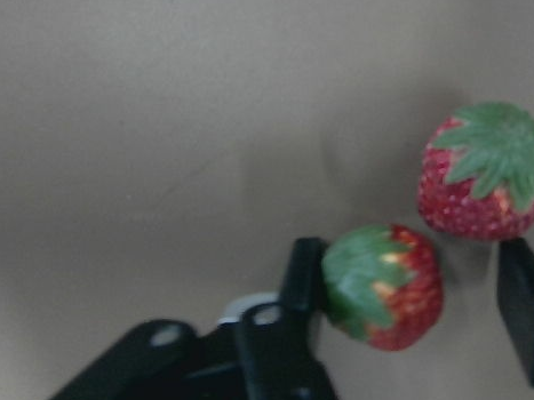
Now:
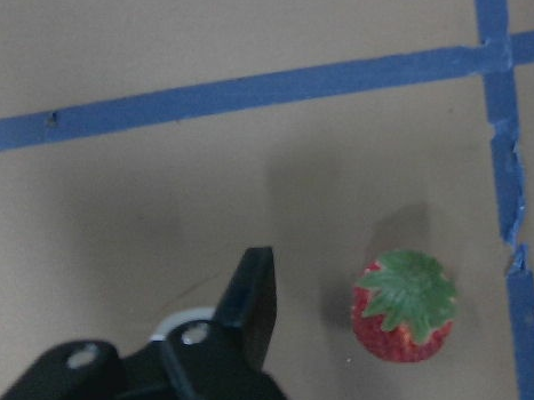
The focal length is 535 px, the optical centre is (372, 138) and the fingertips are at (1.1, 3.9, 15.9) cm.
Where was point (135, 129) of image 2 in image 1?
out of view
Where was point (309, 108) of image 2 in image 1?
out of view
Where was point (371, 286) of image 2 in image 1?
[454, 144]
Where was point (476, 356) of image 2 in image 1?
out of view
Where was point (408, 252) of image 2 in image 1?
[495, 103]
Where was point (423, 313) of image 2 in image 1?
[528, 173]
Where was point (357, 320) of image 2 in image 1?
[435, 189]
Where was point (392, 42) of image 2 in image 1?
out of view
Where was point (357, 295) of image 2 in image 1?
[431, 158]
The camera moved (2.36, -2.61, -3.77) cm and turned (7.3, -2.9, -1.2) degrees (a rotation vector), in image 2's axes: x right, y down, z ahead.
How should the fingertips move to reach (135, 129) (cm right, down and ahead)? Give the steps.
In image 1: out of view, so can't triangulate
Depth ≈ 16.6 cm
Right of the camera = (x − centre x) × depth / focal length = (135 − 372) × 16.6 / 535 = -7.4 cm
Down from the camera = (y − centre y) × depth / focal length = (129 − 138) × 16.6 / 535 = -0.3 cm
Offset = (right, down, depth) − fingertips = (-7.4, -0.3, 16.6) − (1.1, 3.9, 15.9) = (-8.5, -4.2, 0.7) cm
Between the fingers? no
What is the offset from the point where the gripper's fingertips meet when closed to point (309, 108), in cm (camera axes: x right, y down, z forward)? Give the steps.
In image 1: out of view, so can't triangulate
Depth ≈ 16.6 cm
Right of the camera = (x − centre x) × depth / focal length = (309 − 372) × 16.6 / 535 = -2.0 cm
Down from the camera = (y − centre y) × depth / focal length = (108 − 138) × 16.6 / 535 = -0.9 cm
Offset = (right, down, depth) − fingertips = (-2.0, -0.9, 16.6) − (1.1, 3.9, 15.9) = (-3.1, -4.8, 0.7) cm
Between the fingers? no
